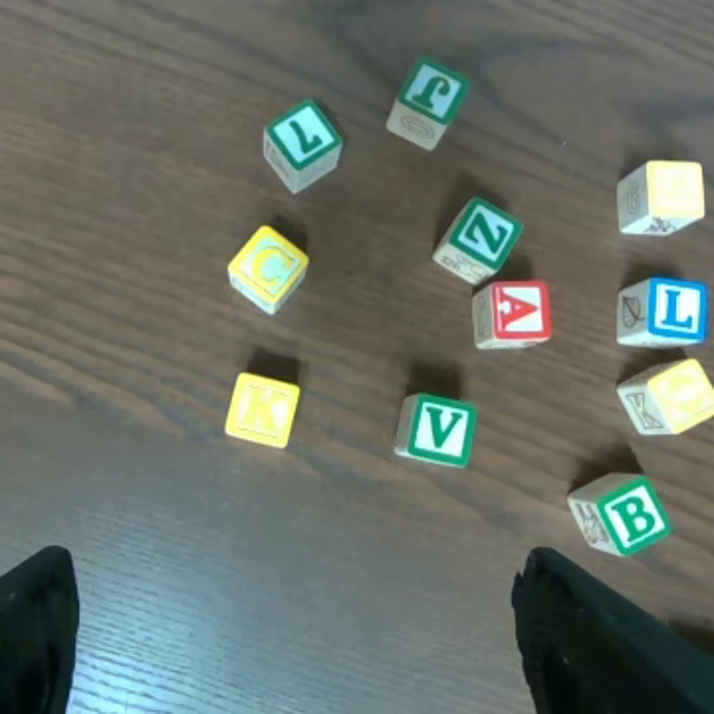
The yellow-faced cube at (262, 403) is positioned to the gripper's left.
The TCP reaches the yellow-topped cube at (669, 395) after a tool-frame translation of 18.7 centimetres to the right, 8.5 centimetres down and 20.7 centimetres forward.
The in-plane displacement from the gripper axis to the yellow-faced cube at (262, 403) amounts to 1.4 centimetres to the left and 8.2 centimetres down.
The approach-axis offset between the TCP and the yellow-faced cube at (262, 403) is 19.5 centimetres.
